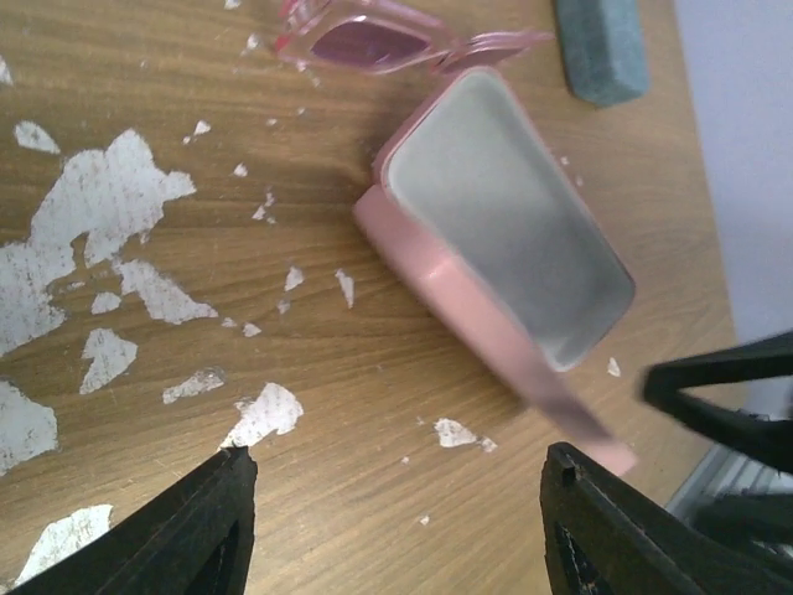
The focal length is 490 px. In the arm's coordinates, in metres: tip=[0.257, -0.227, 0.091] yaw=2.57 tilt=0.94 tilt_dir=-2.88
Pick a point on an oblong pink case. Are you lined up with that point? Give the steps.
Oblong pink case: at (472, 213)
Spot straight below the gripper: (224, 449)
Error right in the image ~ 0.117 m
Error up in the image ~ 0.105 m
Image right, in the arm's axes = (cos(yaw), sin(yaw)) = (cos(2.57), sin(2.57)) = (-0.841, 0.541)
Image up, in the arm's axes = (-sin(yaw), cos(yaw)) = (-0.541, -0.841)
Move = error right * image right + error up * image up = 0.117 * (-0.841, 0.541) + 0.105 * (-0.541, -0.841) = (-0.155, -0.025) m
Target = tip + move = (0.257, -0.227) + (-0.155, -0.025) = (0.102, -0.252) m
Length of the move = sqrt((-0.155)**2 + (-0.025)**2) = 0.157 m
Lined up (within 0.02 m)? 0.157 >= 0.02, so no
